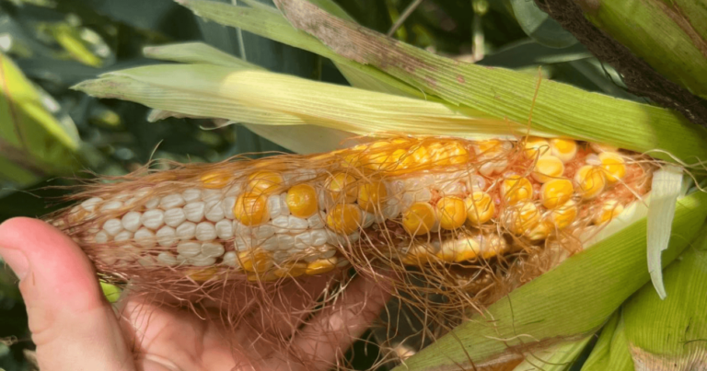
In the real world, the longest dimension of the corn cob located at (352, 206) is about 7.1 inches.
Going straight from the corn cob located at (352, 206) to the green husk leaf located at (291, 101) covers 1.5 inches.
